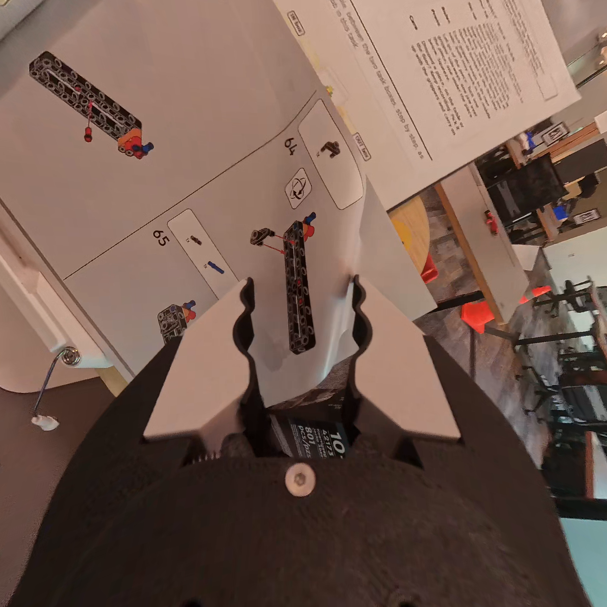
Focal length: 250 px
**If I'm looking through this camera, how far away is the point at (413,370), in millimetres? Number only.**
78

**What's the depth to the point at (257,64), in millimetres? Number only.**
135

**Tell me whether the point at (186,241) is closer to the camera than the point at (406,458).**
no

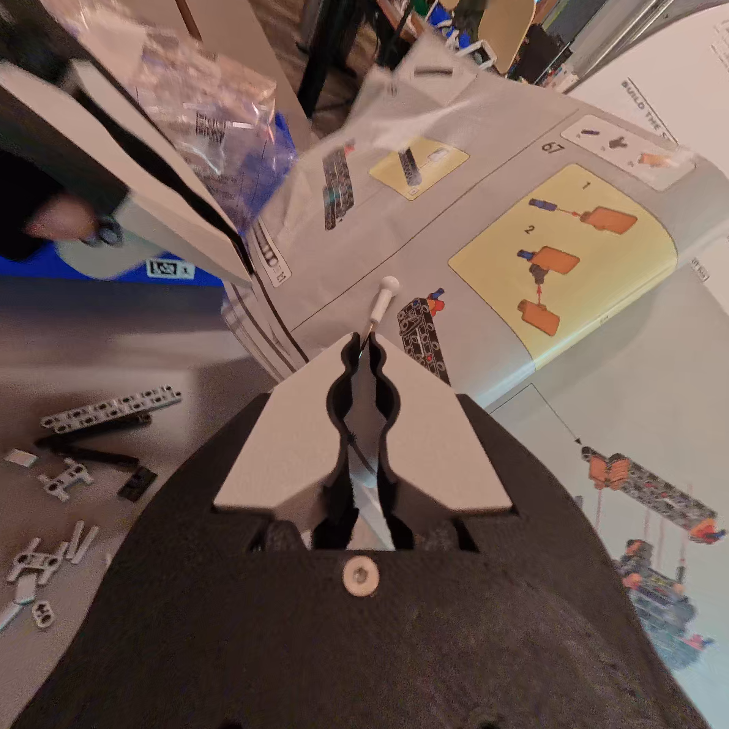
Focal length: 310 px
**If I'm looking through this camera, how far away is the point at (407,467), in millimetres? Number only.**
72

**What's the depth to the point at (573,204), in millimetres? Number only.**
133

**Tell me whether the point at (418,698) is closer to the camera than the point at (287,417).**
yes

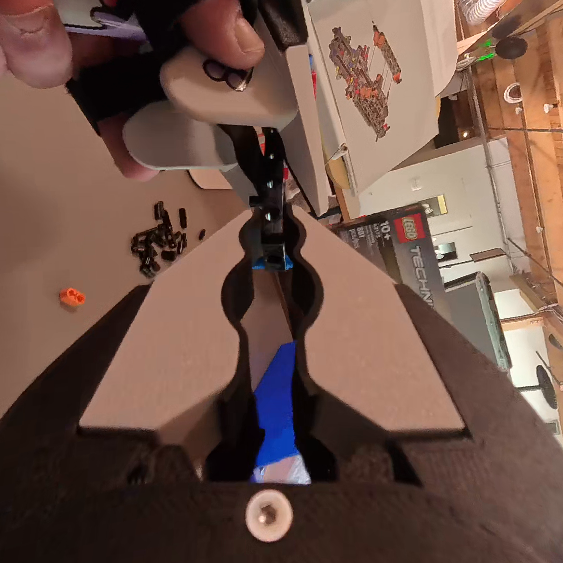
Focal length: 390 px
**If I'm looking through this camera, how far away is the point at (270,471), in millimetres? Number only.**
416

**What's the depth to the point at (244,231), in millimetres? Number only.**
114

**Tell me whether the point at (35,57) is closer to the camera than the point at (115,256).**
yes

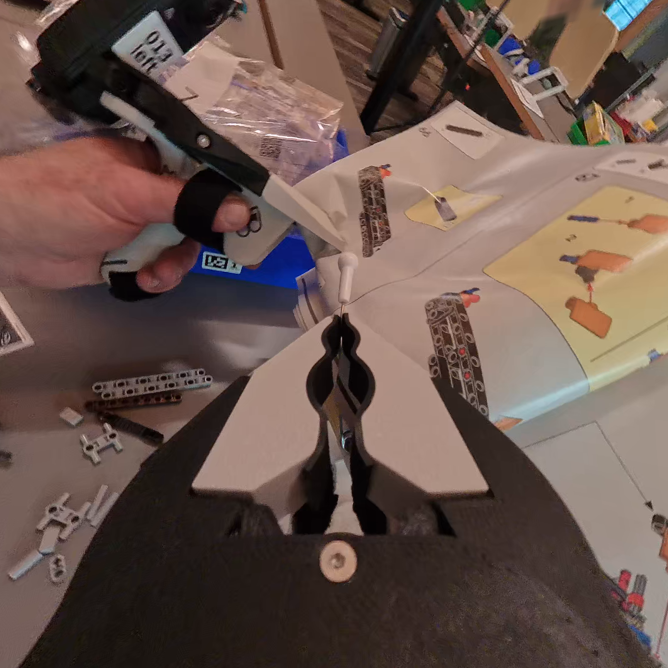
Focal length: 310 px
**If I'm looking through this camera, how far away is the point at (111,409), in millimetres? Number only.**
267

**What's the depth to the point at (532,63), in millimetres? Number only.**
1660

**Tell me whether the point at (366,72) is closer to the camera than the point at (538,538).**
no

